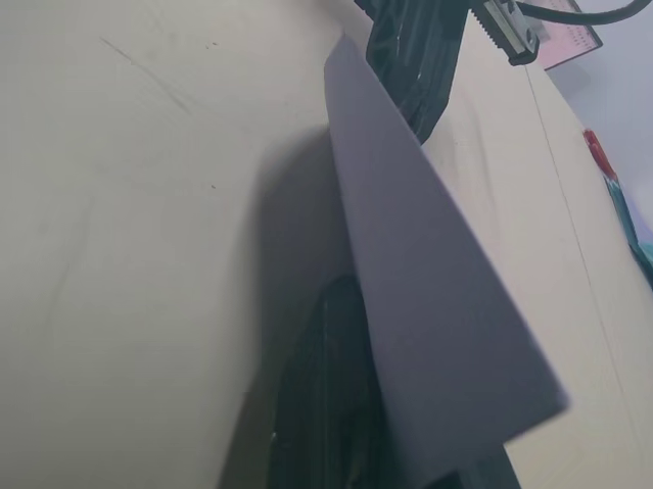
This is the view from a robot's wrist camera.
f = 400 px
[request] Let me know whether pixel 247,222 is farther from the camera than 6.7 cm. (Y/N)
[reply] Y
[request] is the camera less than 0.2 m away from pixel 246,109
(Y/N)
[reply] Y
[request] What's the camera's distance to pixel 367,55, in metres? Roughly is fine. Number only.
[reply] 0.13
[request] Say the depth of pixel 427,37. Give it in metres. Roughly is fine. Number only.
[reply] 0.13
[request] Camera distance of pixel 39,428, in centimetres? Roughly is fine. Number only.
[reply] 6
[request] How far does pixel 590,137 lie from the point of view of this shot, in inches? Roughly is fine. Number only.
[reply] 21
